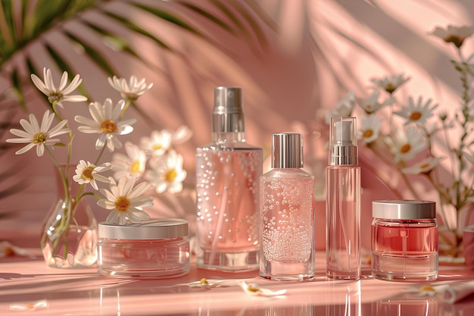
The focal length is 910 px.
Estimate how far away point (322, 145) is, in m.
0.834
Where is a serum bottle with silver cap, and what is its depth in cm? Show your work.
Location: (228, 189)
Edge pixels: (228, 88), (228, 270)
Size in the image = 270 − 88 = 182 px
Actual size ≈ 14.8 cm
Distance from the camera = focal length × actual size / size in the image = 910 × 14.8 / 182 = 74.0 cm
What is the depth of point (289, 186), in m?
0.692
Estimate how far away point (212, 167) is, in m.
0.745
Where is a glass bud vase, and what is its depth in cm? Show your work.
Location: (70, 229)
Edge pixels: (70, 166), (70, 267)
Size in the image = 267 − 166 = 101 px
Actual size ≈ 8.3 cm
Distance from the camera = focal length × actual size / size in the image = 910 × 8.3 / 101 = 74.8 cm
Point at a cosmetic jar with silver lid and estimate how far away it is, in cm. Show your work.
Location: (145, 249)
Edge pixels: (98, 251), (188, 247)
Size in the image = √((188 − 98)² + (251 − 247)²) = 90 px
Actual size ≈ 6.9 cm
Distance from the camera = focal length × actual size / size in the image = 910 × 6.9 / 90 = 69.8 cm
